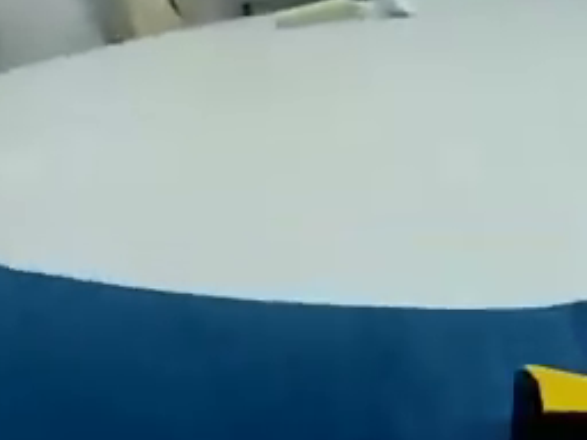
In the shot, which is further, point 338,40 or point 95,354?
point 338,40

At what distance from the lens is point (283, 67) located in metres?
0.53

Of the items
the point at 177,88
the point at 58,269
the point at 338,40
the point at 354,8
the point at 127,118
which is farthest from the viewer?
the point at 354,8

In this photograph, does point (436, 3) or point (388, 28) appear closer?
point (388, 28)

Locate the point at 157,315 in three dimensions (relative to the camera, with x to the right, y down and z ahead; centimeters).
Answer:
(-5.9, 4.4, 20.8)

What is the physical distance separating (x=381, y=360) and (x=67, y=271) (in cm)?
17.5

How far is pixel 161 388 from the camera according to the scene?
6.75 inches

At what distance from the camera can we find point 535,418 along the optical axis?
0.290 ft

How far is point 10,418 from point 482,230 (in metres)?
0.23

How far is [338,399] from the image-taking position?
6.26 inches

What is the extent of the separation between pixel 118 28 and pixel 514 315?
4.393ft

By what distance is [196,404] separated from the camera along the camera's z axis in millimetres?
164

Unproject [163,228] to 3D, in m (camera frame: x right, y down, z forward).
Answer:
(-0.074, 0.006, 0.274)

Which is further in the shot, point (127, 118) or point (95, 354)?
point (127, 118)

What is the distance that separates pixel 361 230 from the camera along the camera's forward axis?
245mm

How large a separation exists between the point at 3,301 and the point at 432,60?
0.44m

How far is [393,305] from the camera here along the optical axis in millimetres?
196

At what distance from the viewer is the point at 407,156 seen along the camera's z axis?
11.92 inches

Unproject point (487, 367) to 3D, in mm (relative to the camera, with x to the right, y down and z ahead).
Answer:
(69, 54, 158)

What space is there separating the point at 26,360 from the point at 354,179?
0.20 m

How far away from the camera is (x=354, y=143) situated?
33.3 centimetres

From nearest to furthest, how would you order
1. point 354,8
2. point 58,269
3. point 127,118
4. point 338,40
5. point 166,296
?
point 166,296, point 58,269, point 127,118, point 338,40, point 354,8

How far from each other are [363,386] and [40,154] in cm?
38.8
